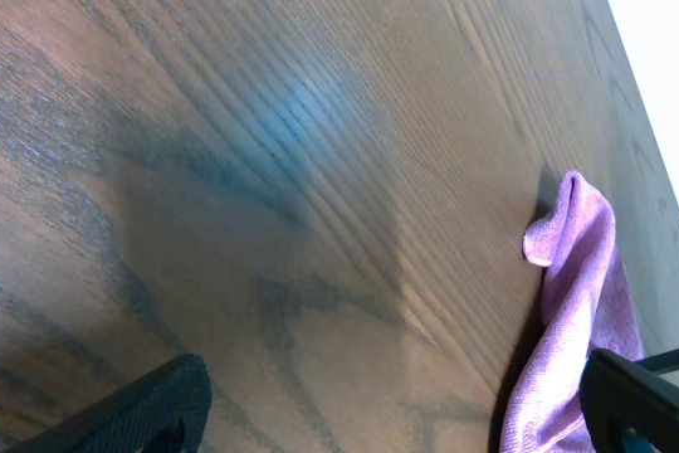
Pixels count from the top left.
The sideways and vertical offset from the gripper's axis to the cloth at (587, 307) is 14.1 cm to the right and 10.4 cm down.
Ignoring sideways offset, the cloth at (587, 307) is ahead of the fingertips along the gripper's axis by 16.1 cm.
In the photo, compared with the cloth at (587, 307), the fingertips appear lower.
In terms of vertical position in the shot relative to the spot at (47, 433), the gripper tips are further up.
